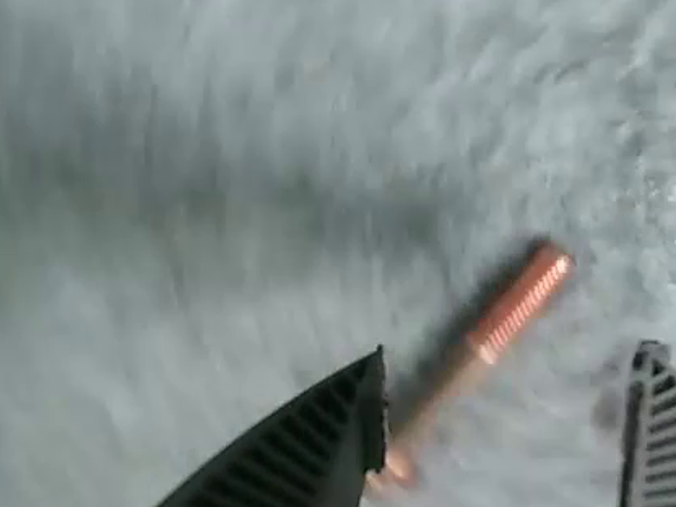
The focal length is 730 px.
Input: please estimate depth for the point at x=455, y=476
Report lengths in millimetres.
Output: 181 mm
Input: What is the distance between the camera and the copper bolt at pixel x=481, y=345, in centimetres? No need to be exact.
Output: 17 cm
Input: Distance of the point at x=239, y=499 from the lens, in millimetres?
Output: 96 mm
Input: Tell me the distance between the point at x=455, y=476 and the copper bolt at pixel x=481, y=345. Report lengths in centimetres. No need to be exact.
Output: 4 cm
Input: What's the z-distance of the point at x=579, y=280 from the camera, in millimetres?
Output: 161 mm
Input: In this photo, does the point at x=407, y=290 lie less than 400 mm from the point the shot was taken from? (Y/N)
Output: Y
